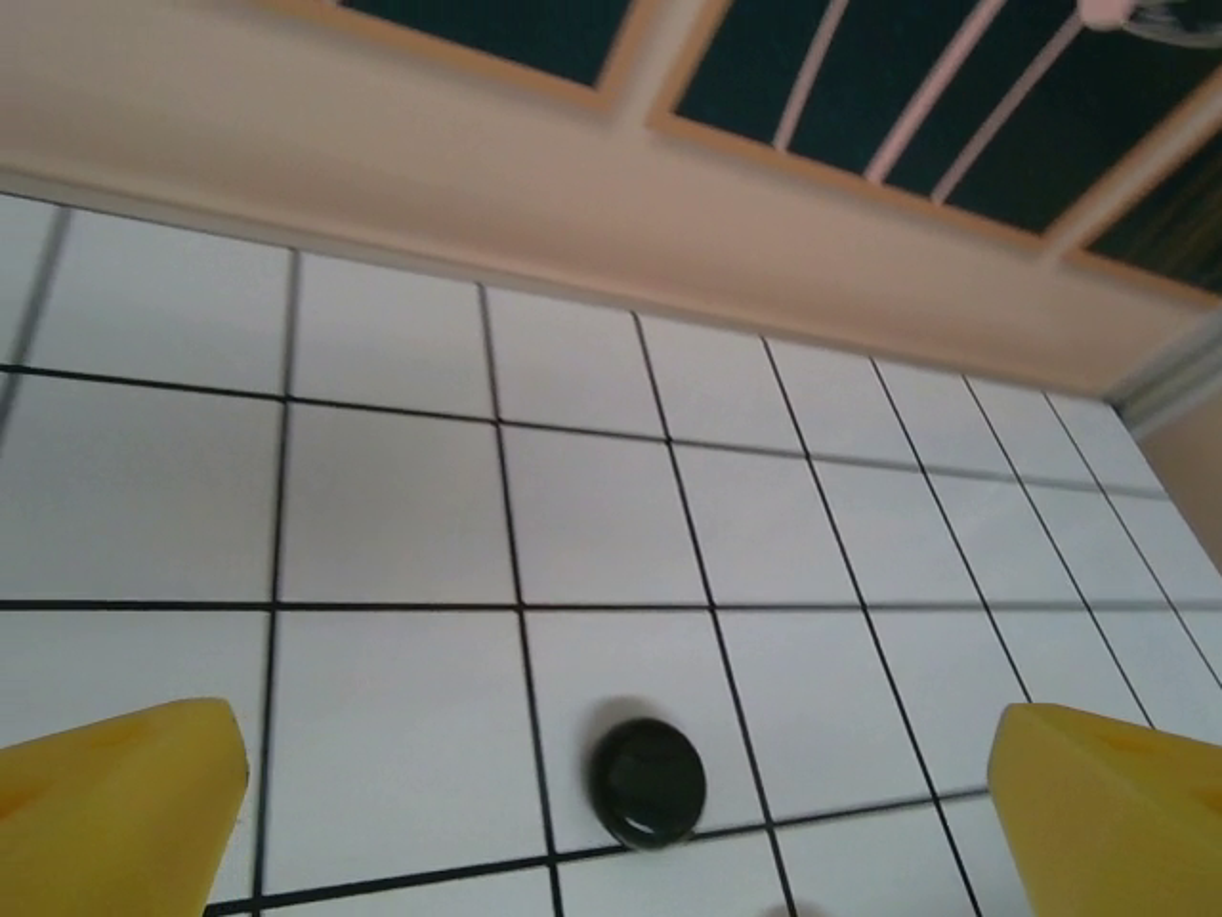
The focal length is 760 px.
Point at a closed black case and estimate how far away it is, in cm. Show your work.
Pixel: (648, 778)
Edges: (587, 783), (705, 783)
Apparent size = 705 − 587 = 118 px
True size ≈ 4.8 cm
Depth = focal length × true size / apparent size = 760 × 4.8 / 118 = 30.9 cm
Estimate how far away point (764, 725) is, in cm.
34.8
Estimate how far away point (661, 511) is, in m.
0.40
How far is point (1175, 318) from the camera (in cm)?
64.8
